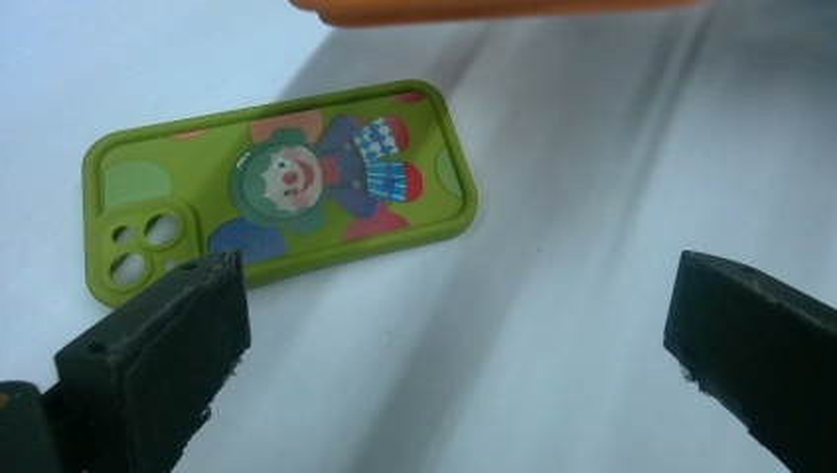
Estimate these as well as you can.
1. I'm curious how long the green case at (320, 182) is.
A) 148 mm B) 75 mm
A) 148 mm
